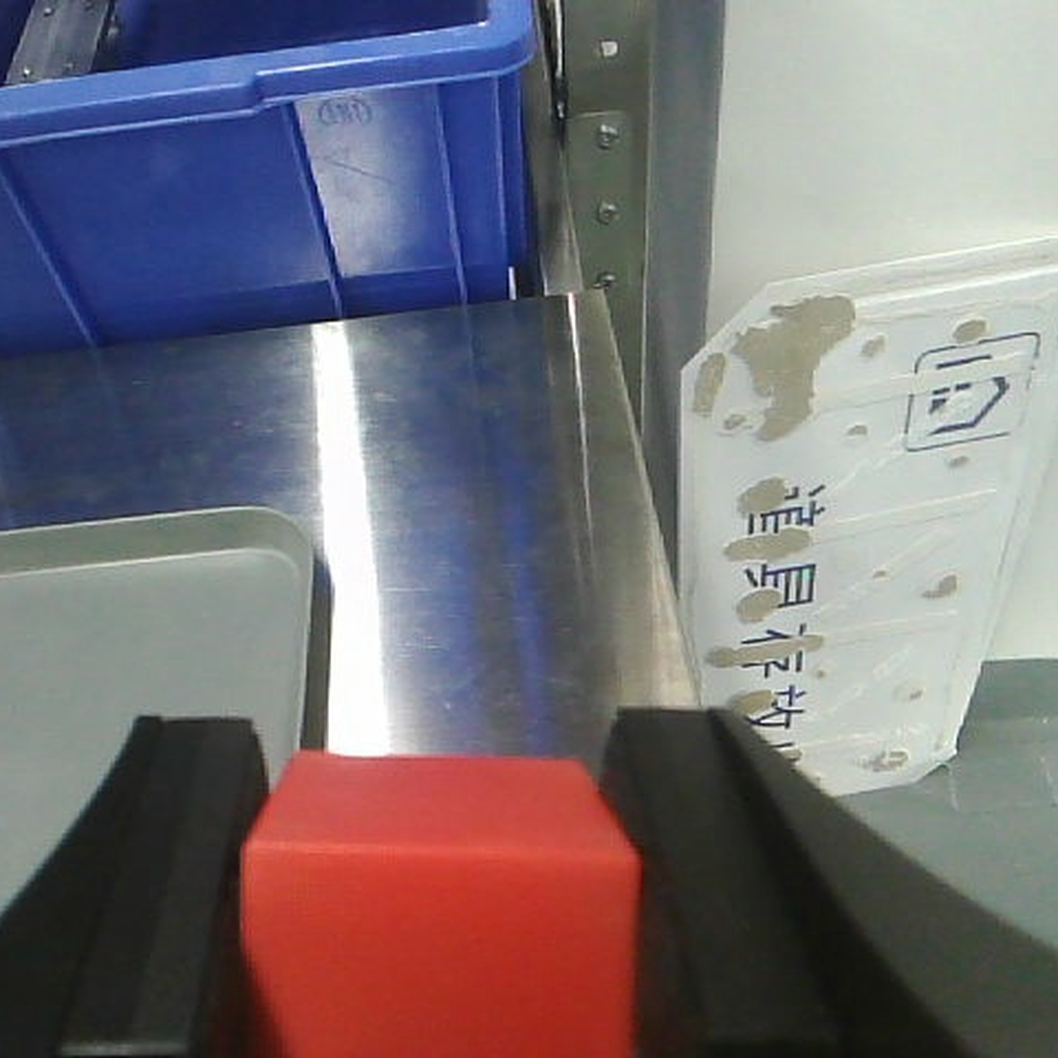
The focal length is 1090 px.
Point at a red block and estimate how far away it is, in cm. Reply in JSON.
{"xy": [439, 904], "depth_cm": 8.9}
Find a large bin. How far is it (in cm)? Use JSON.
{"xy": [283, 159], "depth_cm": 50.1}
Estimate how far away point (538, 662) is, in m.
0.392
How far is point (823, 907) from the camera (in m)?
0.080
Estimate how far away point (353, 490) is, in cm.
46.8
